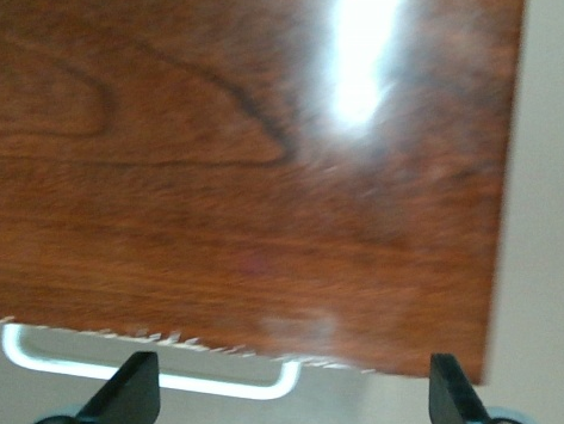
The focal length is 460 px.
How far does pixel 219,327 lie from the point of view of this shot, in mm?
It's about 224 mm away.
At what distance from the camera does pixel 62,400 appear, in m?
It's about 0.422 m away.
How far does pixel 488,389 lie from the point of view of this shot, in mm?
Estimated at 430 mm.
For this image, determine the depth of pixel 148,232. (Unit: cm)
About 22.7 cm.
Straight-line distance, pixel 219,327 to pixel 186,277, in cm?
Somewhere around 2.9 cm.
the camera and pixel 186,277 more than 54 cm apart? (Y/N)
N
